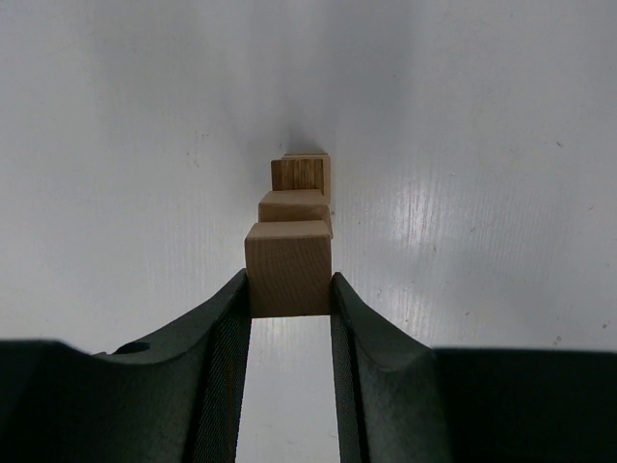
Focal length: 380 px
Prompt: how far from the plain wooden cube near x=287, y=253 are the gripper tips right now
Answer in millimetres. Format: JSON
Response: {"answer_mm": 19}

